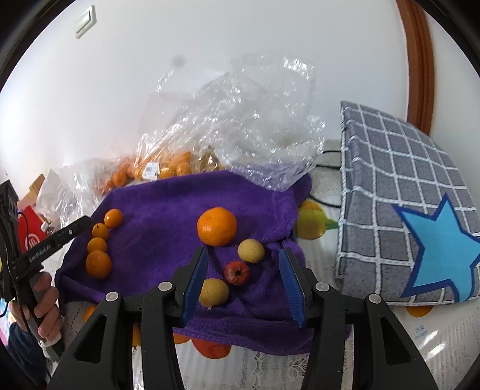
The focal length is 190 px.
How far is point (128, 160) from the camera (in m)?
0.418
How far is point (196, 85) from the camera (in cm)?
33.0
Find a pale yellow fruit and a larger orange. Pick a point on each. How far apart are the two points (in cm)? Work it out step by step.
Pale yellow fruit: pixel (251, 250), depth: about 16.6 cm
Larger orange: pixel (217, 226), depth: about 18.2 cm
Difference across the image: about 3.9 cm
Depth difference = 18.2 - 16.6 = 1.6 cm
Straight-line distance = sqrt(difference across the image^2 + depth difference^2) = sqrt(3.9^2 + 1.6^2) = 4.2 cm
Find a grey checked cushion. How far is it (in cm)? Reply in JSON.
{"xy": [390, 168], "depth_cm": 18.9}
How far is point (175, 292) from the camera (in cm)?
7.2
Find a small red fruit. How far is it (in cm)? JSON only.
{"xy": [237, 272], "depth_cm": 15.2}
